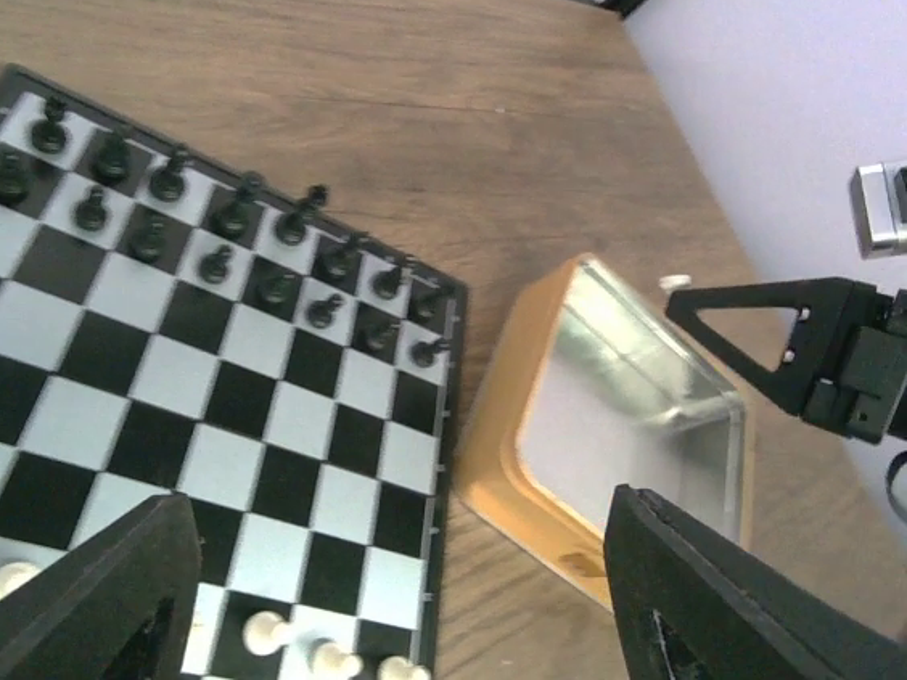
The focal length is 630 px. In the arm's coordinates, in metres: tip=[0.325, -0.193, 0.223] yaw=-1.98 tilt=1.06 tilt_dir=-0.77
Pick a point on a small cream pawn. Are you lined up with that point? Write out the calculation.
Small cream pawn: pixel (266, 632)
Going straight down, the gripper lands at: (138, 606)
Gap right in the image ≈ 0.050 m
Gap up in the image ≈ -0.008 m
Image right, in the arm's axes = (cos(yaw), sin(yaw)) = (cos(-1.98), sin(-1.98)) = (-0.398, -0.917)
Image up, in the arm's axes = (-sin(yaw), cos(yaw)) = (0.917, -0.398)
Move = gap right × image right + gap up × image up = 0.050 × (-0.398, -0.917) + (-0.008) × (0.917, -0.398) = (-0.027, -0.043) m
Target = tip + move = (0.325, -0.193) + (-0.027, -0.043) = (0.298, -0.236) m
Length of the move = √((-0.027)² + (-0.043)²) = 0.051 m
Lined up (within 0.02 m)? 0.051 ≥ 0.02, so no
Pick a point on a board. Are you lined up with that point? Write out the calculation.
Board: pixel (68, 378)
Going straight down, the gripper lands at: (138, 606)
Gap right in the image ≈ -0.044 m
Gap up in the image ≈ 0.084 m
Image right, in the arm's axes = (cos(yaw), sin(yaw)) = (cos(-1.98), sin(-1.98)) = (-0.398, -0.917)
Image up, in the arm's axes = (-sin(yaw), cos(yaw)) = (0.917, -0.398)
Move = gap right × image right + gap up × image up = -0.044 × (-0.398, -0.917) + 0.084 × (0.917, -0.398) = (0.095, 0.007) m
Target = tip + move = (0.325, -0.193) + (0.095, 0.007) = (0.420, -0.186) m
Length of the move = √(0.095² + 0.007²) = 0.095 m
Lined up (within 0.02 m)? 0.095 ≥ 0.02, so no
